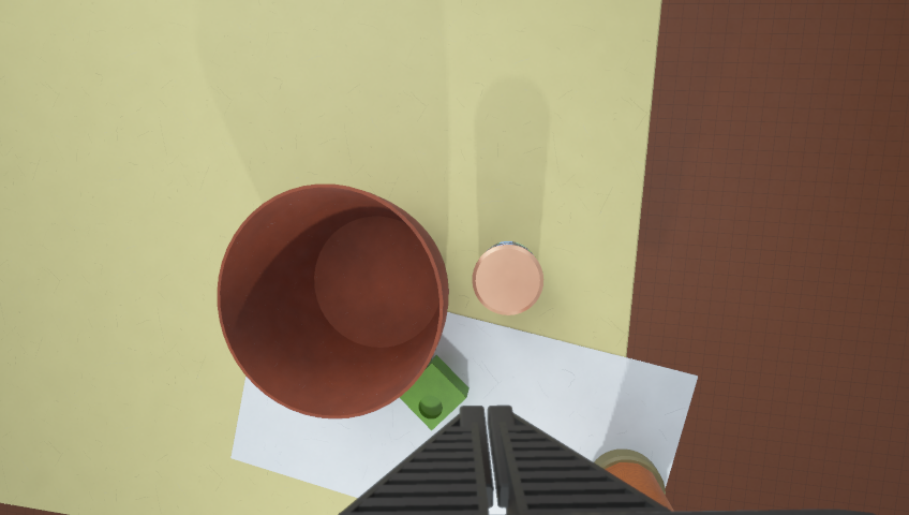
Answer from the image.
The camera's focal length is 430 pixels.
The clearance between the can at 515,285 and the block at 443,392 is 111 mm.
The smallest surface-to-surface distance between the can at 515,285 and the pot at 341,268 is 26 mm.
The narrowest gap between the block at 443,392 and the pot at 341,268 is 25 mm.
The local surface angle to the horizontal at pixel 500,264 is 0 degrees.
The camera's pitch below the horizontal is 81 degrees.
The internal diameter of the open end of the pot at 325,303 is 222 mm.
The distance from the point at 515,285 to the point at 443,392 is 186 mm.
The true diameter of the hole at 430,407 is 31 mm.
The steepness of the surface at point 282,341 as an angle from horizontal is 82 degrees.
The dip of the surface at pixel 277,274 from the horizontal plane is 80 degrees.
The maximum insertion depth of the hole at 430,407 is 10 mm.
